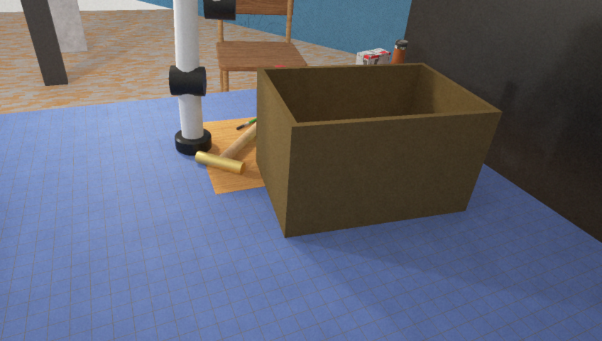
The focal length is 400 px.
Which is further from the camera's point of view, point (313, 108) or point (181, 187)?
point (313, 108)

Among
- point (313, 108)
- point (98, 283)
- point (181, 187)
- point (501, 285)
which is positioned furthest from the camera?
point (313, 108)

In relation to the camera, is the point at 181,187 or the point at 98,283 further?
the point at 181,187

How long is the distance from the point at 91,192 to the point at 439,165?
0.662m

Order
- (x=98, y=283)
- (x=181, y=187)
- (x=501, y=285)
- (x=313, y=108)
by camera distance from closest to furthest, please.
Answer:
(x=98, y=283) → (x=501, y=285) → (x=181, y=187) → (x=313, y=108)

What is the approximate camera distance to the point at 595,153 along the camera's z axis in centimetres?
91.1

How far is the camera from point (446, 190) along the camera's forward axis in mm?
765

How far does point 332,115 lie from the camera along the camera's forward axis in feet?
2.937

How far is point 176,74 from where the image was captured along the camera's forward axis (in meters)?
0.829

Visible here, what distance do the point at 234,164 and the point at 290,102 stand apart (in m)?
0.177

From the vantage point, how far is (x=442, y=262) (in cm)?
68.8

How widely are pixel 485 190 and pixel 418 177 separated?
25.3 cm

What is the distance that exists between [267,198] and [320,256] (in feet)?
0.604

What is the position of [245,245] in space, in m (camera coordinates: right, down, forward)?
(-0.096, 0.129, 0.689)

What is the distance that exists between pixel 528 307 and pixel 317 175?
1.259 ft

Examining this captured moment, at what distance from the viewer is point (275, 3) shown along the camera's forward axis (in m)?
2.184

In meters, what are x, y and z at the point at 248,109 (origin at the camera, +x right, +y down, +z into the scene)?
(-0.150, -0.176, 1.152)

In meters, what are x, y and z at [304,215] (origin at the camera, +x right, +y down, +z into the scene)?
(0.006, 0.078, 0.695)

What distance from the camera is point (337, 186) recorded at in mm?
681

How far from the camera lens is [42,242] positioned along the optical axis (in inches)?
26.05

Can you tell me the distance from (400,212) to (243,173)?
1.113ft

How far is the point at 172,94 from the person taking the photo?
0.851 meters
